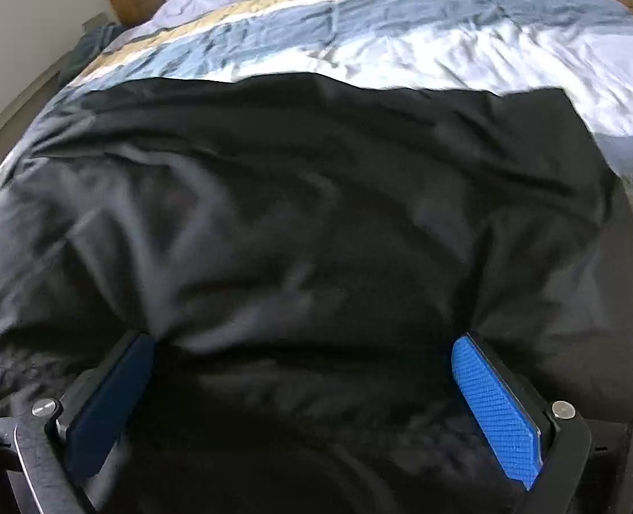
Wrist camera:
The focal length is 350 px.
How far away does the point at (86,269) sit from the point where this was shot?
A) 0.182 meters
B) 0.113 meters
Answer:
B
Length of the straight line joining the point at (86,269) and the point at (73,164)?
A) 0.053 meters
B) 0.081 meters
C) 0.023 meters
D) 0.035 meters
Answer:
A
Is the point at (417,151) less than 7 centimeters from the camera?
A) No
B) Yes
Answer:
A
